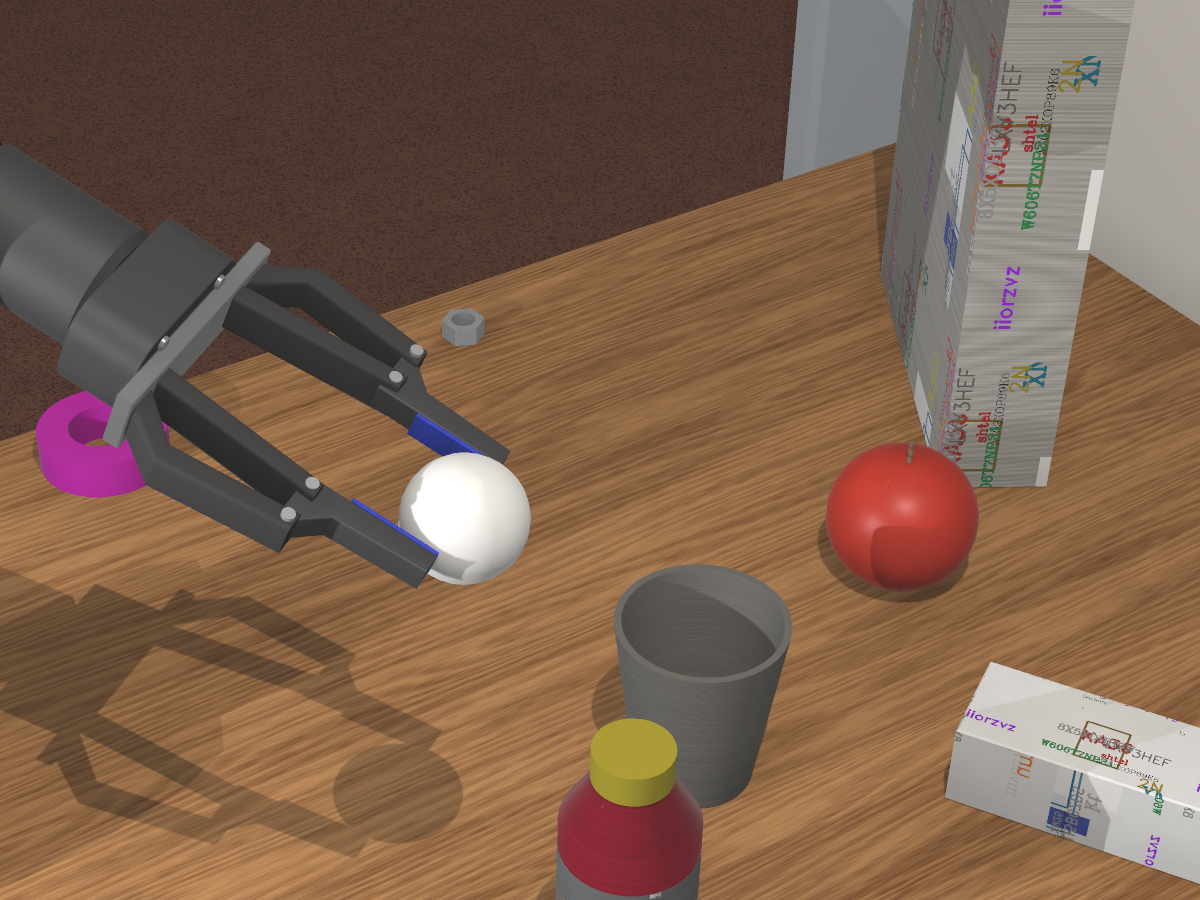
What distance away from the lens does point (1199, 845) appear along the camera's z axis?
89.0cm

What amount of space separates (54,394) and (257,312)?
1.811m

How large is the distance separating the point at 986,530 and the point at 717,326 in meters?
0.205

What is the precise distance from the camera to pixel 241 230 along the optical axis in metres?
2.776

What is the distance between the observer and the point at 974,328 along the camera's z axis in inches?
41.12

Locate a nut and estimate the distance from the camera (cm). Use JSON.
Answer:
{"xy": [463, 327], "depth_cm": 118.1}

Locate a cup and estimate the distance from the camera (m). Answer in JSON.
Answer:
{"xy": [707, 643], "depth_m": 0.942}

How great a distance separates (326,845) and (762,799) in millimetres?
177

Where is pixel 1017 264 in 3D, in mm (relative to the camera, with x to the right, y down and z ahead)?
(187, -83, 1025)

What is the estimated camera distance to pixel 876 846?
2.998 ft

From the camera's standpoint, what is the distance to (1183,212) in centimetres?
120.2

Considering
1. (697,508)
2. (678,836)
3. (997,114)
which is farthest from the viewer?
(697,508)

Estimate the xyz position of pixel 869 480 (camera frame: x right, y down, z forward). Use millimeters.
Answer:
(119, 13, 1009)

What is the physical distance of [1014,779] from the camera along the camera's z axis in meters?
0.913

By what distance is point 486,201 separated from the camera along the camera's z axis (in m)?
2.845

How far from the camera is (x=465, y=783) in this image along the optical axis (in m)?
0.936

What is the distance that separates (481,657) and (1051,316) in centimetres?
30.2

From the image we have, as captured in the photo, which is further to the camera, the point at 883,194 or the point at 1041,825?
the point at 883,194

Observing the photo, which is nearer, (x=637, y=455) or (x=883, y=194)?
(x=637, y=455)
